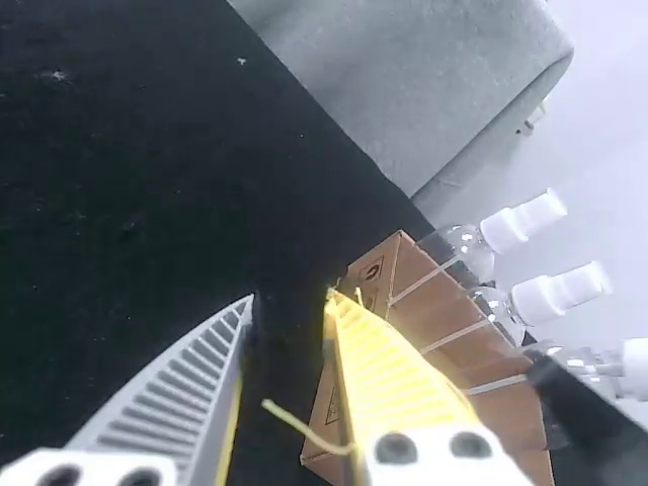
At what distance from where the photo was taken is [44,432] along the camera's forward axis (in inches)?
6.52

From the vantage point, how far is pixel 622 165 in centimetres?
133.8

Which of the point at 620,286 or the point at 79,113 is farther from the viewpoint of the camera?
the point at 620,286

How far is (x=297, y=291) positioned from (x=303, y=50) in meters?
0.418

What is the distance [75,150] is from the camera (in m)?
0.234

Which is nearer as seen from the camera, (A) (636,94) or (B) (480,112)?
(B) (480,112)

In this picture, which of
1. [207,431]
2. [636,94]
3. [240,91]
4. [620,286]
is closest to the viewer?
[207,431]

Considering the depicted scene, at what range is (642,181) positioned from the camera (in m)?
1.250

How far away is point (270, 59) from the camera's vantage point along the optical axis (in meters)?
0.425

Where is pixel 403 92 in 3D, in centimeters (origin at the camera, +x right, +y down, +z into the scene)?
(12.2, -19.5, 61.3)

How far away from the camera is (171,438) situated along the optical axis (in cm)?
7.7

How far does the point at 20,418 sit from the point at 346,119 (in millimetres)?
560

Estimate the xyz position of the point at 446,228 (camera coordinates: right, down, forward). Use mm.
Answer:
(86, -7, 295)

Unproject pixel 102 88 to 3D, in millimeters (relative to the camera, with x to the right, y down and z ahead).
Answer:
(-122, -87, 268)

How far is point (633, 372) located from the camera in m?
0.181

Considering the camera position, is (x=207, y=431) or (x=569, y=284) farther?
(x=569, y=284)

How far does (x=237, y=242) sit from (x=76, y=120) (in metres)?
0.108

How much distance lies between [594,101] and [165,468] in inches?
72.34

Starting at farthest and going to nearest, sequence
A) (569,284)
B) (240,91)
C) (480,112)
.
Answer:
1. (480,112)
2. (240,91)
3. (569,284)

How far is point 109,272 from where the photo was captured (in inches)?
8.41

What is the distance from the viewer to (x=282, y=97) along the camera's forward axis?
40.5 centimetres

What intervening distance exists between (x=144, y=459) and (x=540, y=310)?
0.221 meters

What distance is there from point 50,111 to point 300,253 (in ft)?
0.543
